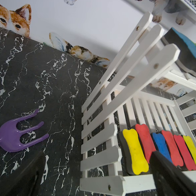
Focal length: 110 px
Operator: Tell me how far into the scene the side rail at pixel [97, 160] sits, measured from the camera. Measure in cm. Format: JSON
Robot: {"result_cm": 21.3}
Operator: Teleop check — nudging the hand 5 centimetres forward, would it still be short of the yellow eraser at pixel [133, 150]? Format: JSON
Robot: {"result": true}
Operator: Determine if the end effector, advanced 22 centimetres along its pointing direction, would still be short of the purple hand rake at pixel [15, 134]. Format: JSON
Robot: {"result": false}
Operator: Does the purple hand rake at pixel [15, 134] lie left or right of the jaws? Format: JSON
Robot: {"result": "left"}
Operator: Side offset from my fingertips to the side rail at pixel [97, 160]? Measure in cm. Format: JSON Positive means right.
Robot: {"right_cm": -0.1}
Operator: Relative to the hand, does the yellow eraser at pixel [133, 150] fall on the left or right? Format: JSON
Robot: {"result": "right"}
